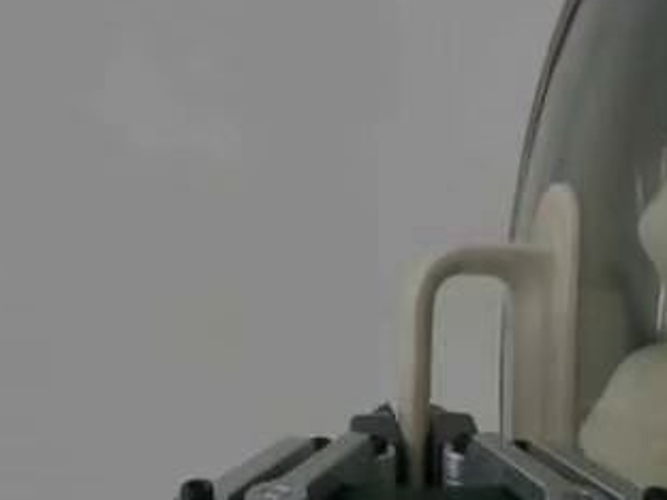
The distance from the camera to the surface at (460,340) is 0.52 m.
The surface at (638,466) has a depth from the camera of 0.25 m.
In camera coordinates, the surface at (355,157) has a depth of 0.53 m.
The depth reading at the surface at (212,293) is 0.53 m.
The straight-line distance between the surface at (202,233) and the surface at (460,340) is 0.21 m.
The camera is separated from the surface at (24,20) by 0.54 m.
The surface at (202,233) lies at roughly 0.53 m from the camera.
